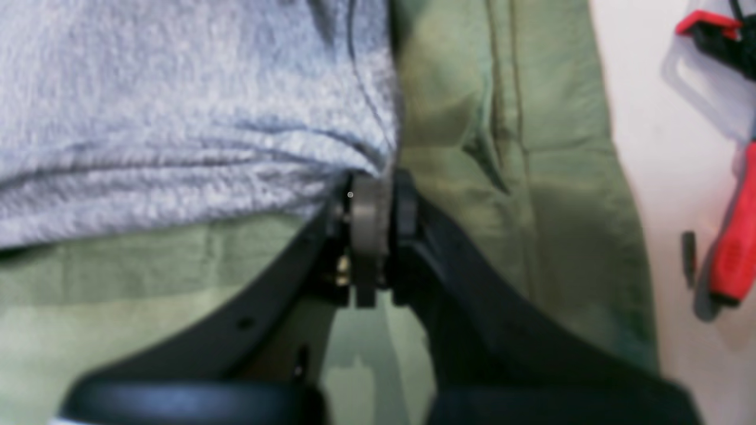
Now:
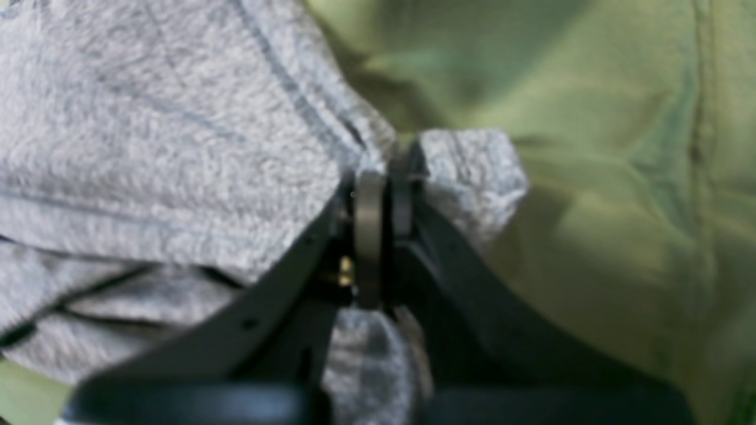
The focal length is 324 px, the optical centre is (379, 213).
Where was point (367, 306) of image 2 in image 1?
on the gripper
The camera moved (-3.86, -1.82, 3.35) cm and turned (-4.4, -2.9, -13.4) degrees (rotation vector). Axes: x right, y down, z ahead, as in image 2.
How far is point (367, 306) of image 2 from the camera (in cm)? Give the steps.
Same point in image 1: it moves with the camera, so can't triangulate
Estimated depth ≈ 10.0 cm
